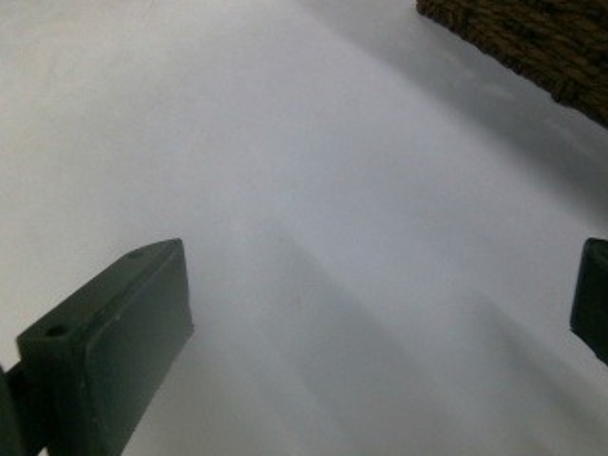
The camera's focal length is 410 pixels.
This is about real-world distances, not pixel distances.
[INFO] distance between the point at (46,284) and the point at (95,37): 0.129 meters.
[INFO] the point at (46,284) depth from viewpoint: 0.143 meters.
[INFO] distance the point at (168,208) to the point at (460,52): 0.134 meters.
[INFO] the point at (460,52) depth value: 0.170 meters.
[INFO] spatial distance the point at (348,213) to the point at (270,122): 0.053 meters.
